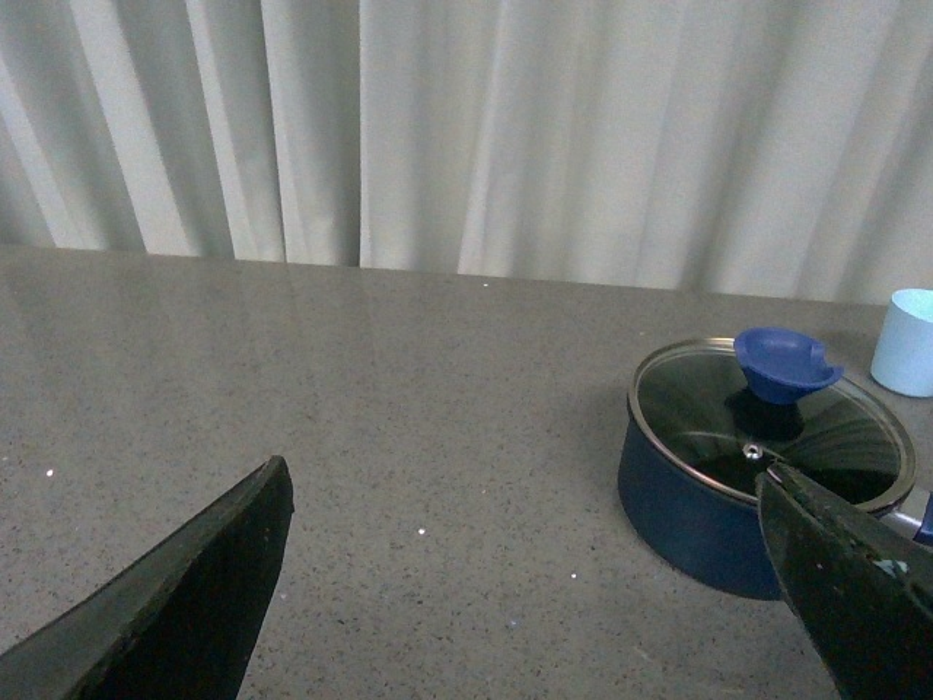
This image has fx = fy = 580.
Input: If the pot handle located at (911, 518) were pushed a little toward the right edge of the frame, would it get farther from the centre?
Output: Yes.
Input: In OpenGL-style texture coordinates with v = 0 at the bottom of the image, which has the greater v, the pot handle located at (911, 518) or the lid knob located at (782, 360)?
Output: The lid knob.
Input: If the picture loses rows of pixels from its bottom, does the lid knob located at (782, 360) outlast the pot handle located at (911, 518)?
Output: Yes.
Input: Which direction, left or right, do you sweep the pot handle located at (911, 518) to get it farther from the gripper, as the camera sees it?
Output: Right.
